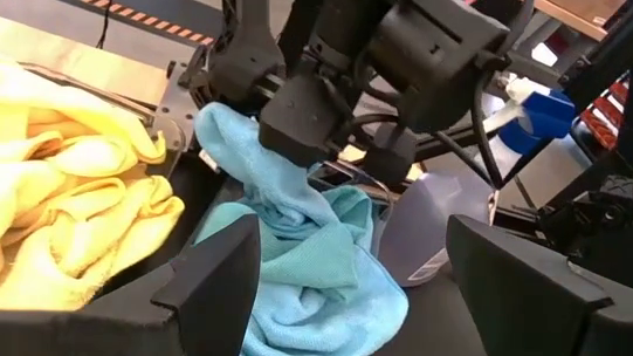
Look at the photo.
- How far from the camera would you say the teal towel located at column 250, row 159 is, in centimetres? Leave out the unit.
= 28.5
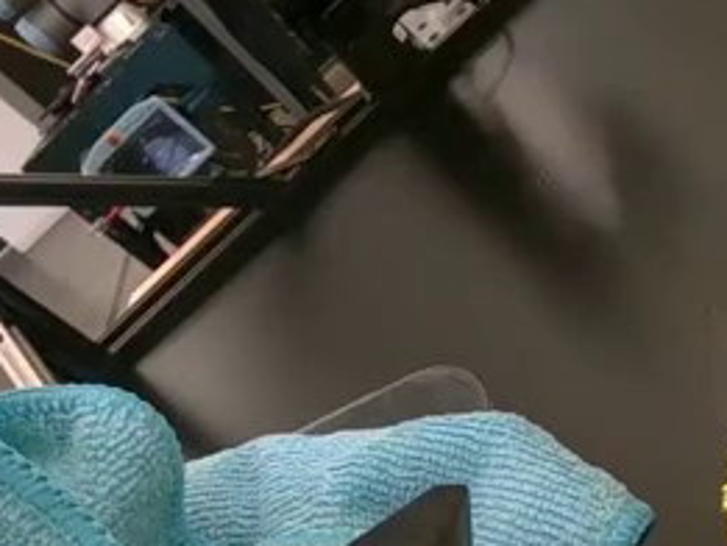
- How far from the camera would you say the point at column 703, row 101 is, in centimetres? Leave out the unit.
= 43.6
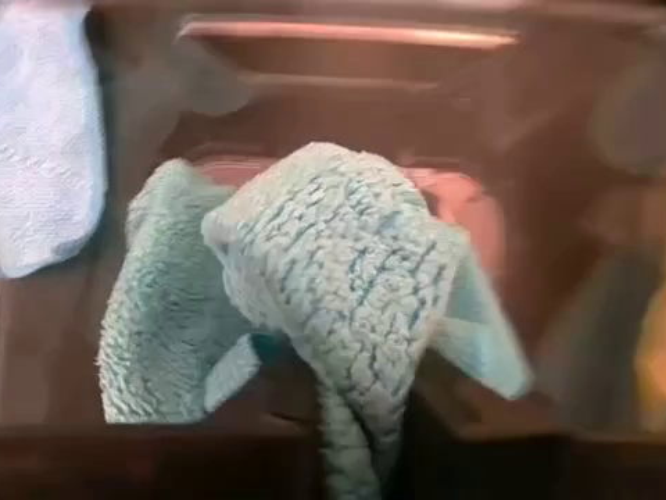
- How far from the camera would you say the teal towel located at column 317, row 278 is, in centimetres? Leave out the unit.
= 8.4
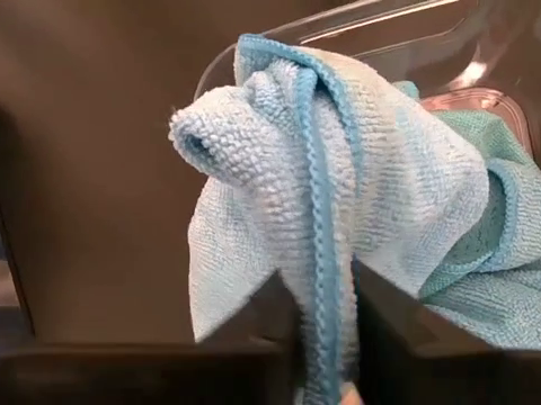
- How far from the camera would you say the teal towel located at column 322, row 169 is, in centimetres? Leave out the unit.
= 8.3
